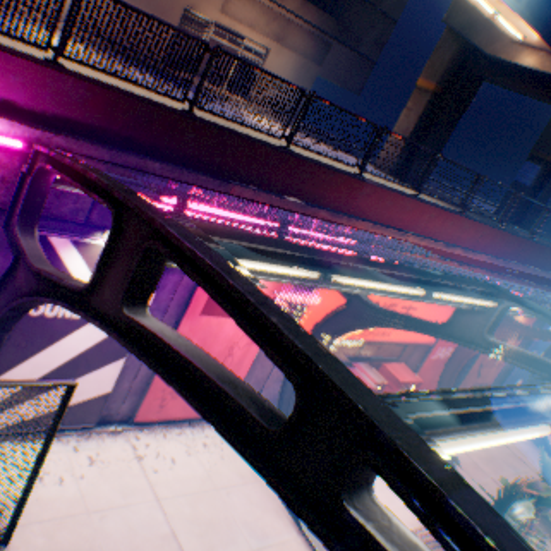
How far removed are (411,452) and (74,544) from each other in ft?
28.9

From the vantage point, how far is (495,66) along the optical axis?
2539 centimetres

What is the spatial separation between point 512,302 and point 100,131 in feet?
24.5

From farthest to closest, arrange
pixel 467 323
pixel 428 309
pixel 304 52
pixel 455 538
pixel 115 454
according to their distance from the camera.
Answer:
pixel 304 52 → pixel 428 309 → pixel 115 454 → pixel 467 323 → pixel 455 538

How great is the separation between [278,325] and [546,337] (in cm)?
1472

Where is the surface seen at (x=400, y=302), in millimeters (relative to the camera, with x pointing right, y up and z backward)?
(3561, -725, -15977)

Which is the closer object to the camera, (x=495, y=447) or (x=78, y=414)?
(x=78, y=414)

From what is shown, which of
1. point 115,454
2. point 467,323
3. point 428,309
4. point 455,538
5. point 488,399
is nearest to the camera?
point 455,538

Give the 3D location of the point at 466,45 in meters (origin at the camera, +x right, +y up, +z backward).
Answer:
(9.12, 11.10, -25.89)

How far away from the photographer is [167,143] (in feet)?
30.6

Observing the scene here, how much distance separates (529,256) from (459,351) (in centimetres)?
475

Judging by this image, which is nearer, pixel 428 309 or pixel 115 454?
pixel 115 454

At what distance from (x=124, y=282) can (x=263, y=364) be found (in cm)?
952

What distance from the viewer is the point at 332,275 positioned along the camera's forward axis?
6.77 metres

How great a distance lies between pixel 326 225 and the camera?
11.4 m

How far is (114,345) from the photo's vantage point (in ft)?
36.1

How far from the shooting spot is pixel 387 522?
10.0ft

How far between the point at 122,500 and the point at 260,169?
7.01 m

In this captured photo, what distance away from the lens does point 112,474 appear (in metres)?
11.4

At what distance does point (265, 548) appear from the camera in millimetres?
11682

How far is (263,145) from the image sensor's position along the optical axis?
34.5ft

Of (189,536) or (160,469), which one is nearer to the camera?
(189,536)

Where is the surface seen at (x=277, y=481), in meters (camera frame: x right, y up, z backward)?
(0.00, -1.23, -3.43)
